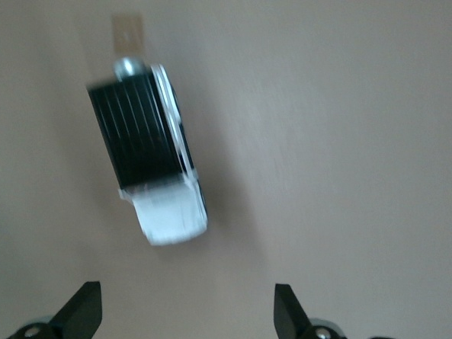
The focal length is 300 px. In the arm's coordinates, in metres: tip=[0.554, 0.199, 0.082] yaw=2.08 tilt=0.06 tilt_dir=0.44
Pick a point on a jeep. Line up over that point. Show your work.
Jeep: at (151, 155)
Going straight down, the gripper lands at: (196, 235)
Gap right in the image ≈ -0.025 m
Gap up in the image ≈ 0.072 m
Image right, in the arm's axes = (cos(yaw), sin(yaw)) = (cos(2.08), sin(2.08)) = (-0.487, 0.873)
Image up, in the arm's axes = (-sin(yaw), cos(yaw)) = (-0.873, -0.487)
Move = gap right · image right + gap up · image up = -0.025 · (-0.487, 0.873) + 0.072 · (-0.873, -0.487) = (-0.051, -0.057) m
Target = tip + move = (0.554, 0.199) + (-0.051, -0.057) = (0.503, 0.142) m
Length of the move = √((-0.051)² + (-0.057)²) = 0.076 m
Already lined up (within 0.02 m)? 0.076 ≥ 0.02, so no
